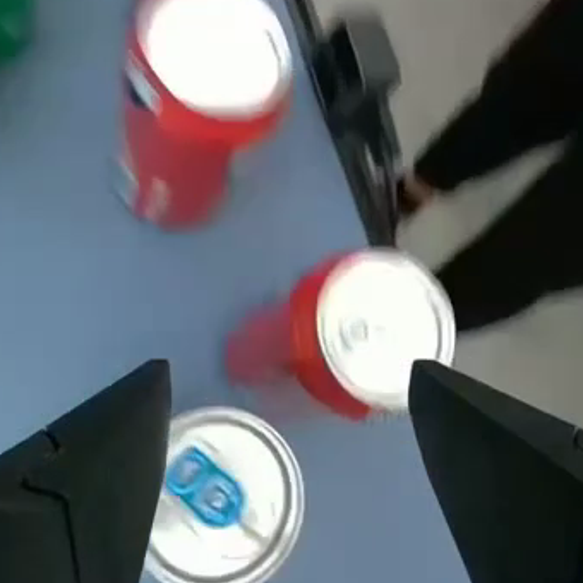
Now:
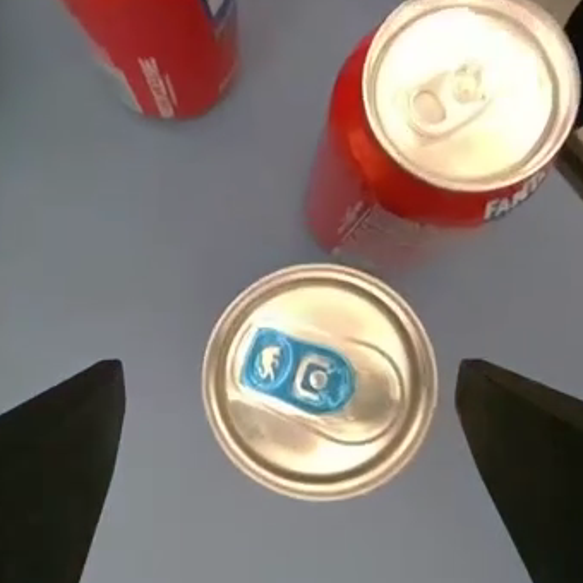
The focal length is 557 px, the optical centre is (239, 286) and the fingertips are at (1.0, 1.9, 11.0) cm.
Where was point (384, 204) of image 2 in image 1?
[302, 382]
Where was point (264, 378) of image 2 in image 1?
[180, 481]
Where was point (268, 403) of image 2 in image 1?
[174, 504]
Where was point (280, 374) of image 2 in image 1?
[191, 484]
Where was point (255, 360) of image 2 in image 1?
[179, 467]
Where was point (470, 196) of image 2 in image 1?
[361, 404]
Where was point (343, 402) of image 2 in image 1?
[230, 524]
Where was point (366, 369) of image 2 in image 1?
[252, 506]
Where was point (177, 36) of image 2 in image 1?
[193, 179]
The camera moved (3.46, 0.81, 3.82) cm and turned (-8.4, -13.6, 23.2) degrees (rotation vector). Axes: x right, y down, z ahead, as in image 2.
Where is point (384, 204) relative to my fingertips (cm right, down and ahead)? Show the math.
Match in image 1: (302, 382)
Lens distortion: small
Corrected for the turn = (302, 382) rotated by (8.4, 13.6, -23.2) degrees = (456, 243)
Disparity in x = 456 - 384 = 72 px
Pixels from centre = 456 - 239 = 217 px
Depth = (focal length * move right - pixels from centre * move ahead) / disparity = (557 * 3.46 - 217 * 3.82) / 72 = (1927.22 - 828.94) / 72 = 1098.28 / 72 = 15.3 cm
Right of the camera = (x - centre x) * depth / focal length = (384 - 239) * 15.3 / 557 = 4.0 cm
Down from the camera = (y - centre y) * depth / focal length = (204 - 286) * 15.3 / 557 = -2.3 cm
Offset = (right, down, depth) - fingertips = (4.0, -2.3, 15.3) - (1.0, 1.9, 11.0) = (3.0, -4.2, 4.3) cm
Between the fingers? no
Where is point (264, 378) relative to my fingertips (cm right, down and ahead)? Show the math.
Match in image 1: (180, 481)
Lens distortion: small
Corrected for the turn = (180, 481) rotated by (8.4, 13.6, -23.2) degrees = (373, 379)
Disparity in x = 373 - 264 = 109 px
Pixels from centre = 373 - 239 = 134 px
Depth = (focal length * move right - pixels from centre * move ahead) / disparity = (557 * 3.46 - 134 * 3.82) / 109 = (1927.22 - 511.88) / 109 = 1415.34 / 109 = 13.0 cm
Right of the camera = (x - centre x) * depth / focal length = (264 - 239) * 13.0 / 557 = 0.6 cm
Down from the camera = (y - centre y) * depth / focal length = (378 - 286) * 13.0 / 557 = 2.1 cm
Offset = (right, down, depth) - fingertips = (0.6, 2.1, 13.0) - (1.0, 1.9, 11.0) = (-0.4, 0.2, 2.0) cm
Between the fingers? no
